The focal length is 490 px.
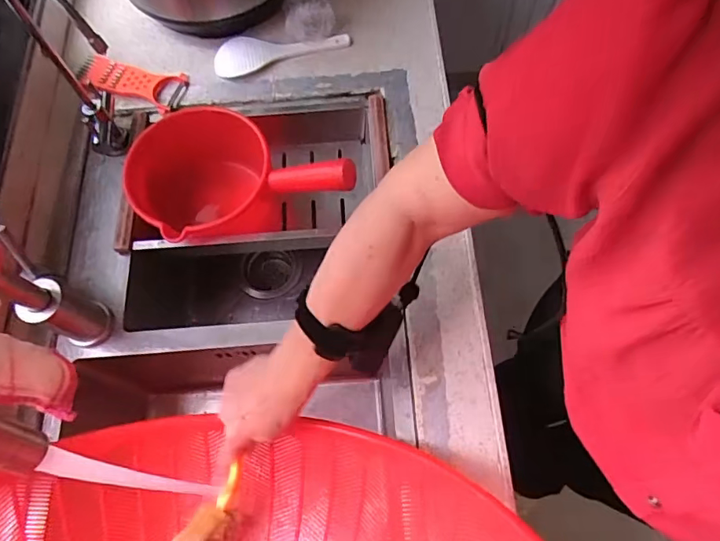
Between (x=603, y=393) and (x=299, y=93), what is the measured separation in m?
0.557

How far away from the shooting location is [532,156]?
0.269m

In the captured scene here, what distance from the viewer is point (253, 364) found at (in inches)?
19.39

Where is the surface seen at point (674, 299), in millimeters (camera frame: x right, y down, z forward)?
(151, 14, 238)

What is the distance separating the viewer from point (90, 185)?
64.7 centimetres

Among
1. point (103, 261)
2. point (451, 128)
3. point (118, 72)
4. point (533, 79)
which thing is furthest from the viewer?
point (118, 72)

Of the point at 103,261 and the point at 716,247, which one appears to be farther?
the point at 103,261

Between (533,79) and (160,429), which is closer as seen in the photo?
(533,79)

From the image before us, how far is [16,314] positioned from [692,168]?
0.549 m

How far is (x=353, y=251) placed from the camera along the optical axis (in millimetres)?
386

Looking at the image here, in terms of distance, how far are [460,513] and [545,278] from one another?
2.616 feet

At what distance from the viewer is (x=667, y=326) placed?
24.6 centimetres

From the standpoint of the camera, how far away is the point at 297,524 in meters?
0.544

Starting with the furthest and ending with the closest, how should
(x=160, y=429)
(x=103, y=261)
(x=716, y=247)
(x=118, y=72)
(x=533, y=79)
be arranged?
1. (x=118, y=72)
2. (x=103, y=261)
3. (x=160, y=429)
4. (x=533, y=79)
5. (x=716, y=247)

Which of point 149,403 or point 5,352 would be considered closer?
point 5,352

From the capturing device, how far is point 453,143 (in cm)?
30.0

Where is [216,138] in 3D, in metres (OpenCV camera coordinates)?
(-0.200, -0.184, 0.689)

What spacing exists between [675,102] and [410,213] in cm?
18.6

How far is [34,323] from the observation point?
0.486 metres

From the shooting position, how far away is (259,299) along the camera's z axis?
0.787 meters

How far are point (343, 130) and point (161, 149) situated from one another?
254 mm

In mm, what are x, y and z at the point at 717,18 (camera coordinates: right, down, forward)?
(129, -91, 179)

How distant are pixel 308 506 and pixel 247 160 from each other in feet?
1.541
